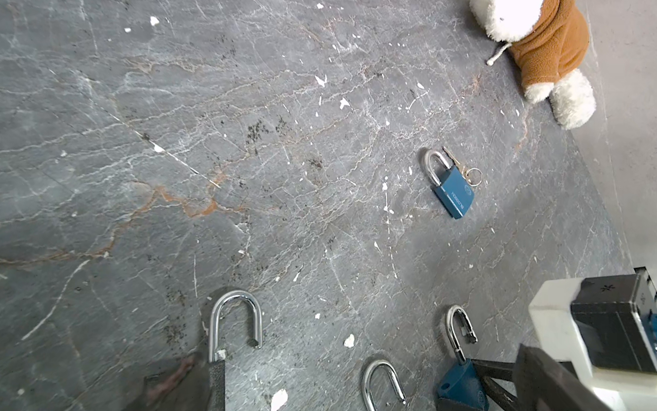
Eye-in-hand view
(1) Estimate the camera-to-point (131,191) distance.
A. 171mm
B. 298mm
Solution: A. 171mm
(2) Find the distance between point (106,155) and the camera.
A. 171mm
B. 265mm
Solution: A. 171mm
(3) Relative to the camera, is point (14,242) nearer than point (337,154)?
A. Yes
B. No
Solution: A. Yes
